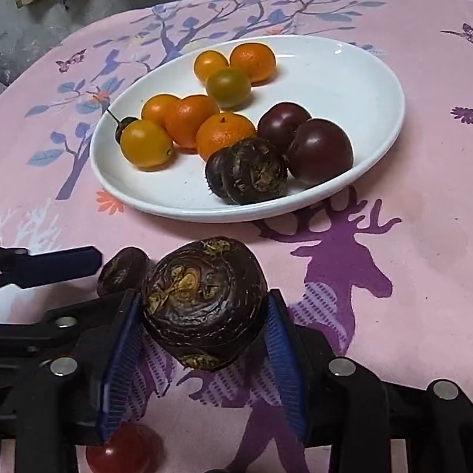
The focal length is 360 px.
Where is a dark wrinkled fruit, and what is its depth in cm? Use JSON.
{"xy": [203, 294], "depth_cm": 10.6}
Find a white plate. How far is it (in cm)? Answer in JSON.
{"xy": [342, 84], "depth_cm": 28.8}
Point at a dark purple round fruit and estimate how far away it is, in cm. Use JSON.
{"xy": [320, 152], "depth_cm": 19.3}
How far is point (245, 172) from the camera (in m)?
0.197
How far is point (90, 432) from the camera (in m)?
0.063
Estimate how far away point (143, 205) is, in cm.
21.3
